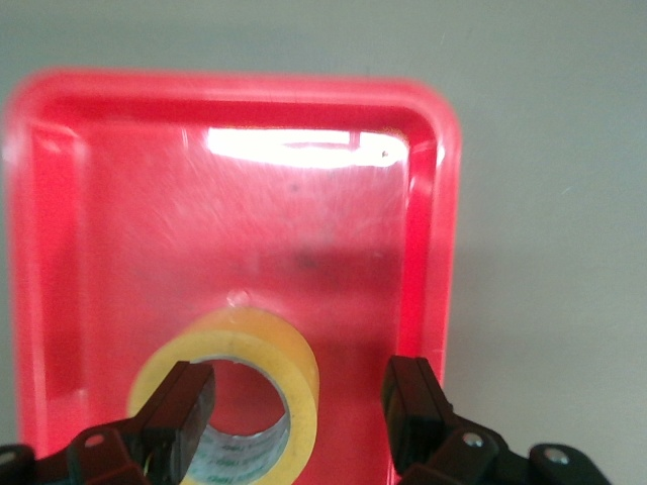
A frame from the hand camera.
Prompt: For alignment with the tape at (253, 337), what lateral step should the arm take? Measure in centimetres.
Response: Probably 2.6 cm to the left.

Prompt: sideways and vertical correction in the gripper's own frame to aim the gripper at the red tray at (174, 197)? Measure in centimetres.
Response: It's 8.8 cm to the left and 7.9 cm up in the gripper's frame.

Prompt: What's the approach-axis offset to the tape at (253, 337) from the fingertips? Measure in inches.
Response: Approx. 1.4 in.

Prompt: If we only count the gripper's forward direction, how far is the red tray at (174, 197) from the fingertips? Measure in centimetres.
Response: 10.3 cm in the pointing direction.

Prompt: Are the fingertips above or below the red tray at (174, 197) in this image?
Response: In the image, the fingertips are below the red tray at (174, 197).

